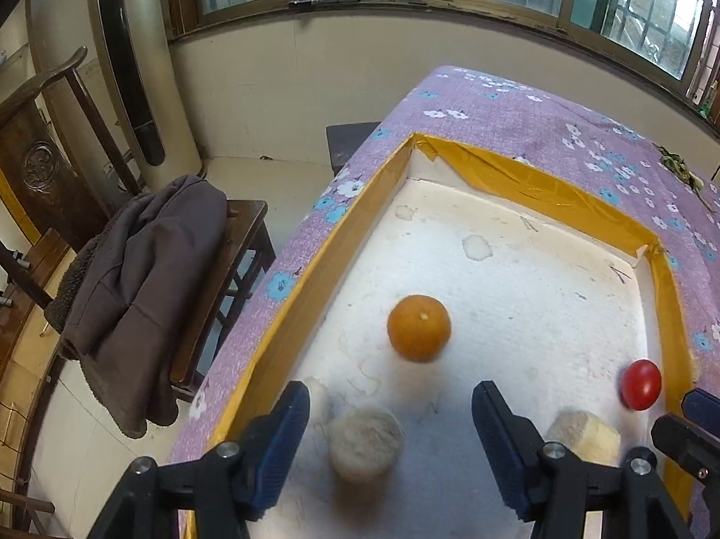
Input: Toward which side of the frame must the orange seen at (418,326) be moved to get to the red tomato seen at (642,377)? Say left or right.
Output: right
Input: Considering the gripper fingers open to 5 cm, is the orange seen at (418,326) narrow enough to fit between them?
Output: yes
